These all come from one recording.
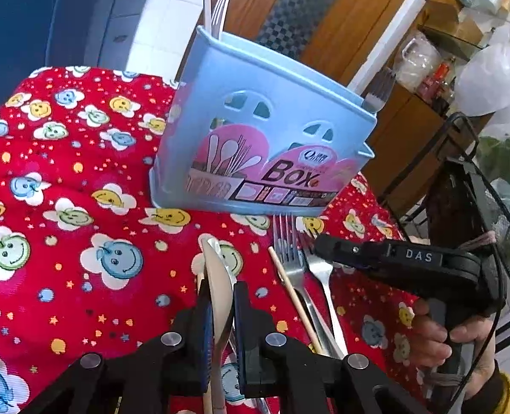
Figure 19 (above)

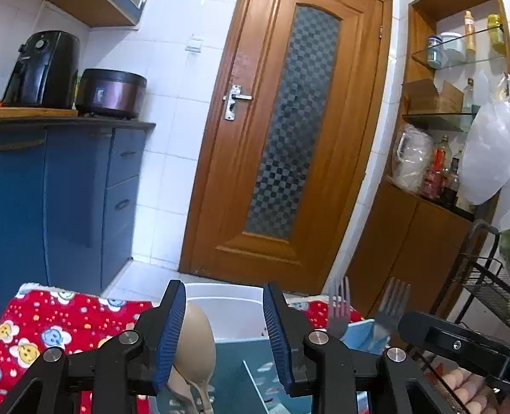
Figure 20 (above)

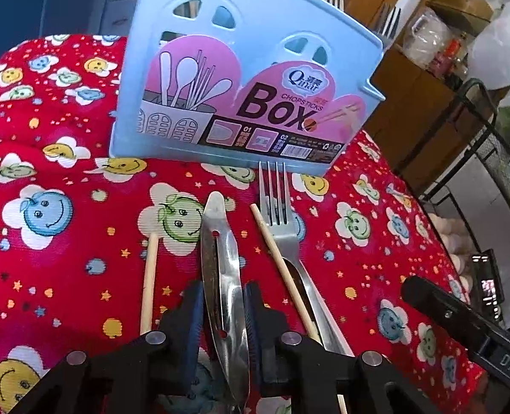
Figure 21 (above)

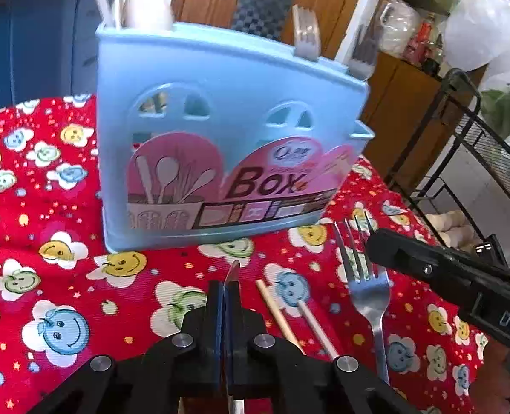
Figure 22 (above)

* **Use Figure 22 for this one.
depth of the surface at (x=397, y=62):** 82.1 centimeters
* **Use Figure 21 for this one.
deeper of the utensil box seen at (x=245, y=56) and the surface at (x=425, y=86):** the surface at (x=425, y=86)
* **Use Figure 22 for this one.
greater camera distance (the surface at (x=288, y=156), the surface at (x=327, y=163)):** the surface at (x=327, y=163)
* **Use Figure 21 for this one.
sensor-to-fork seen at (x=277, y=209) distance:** 17.6 centimeters
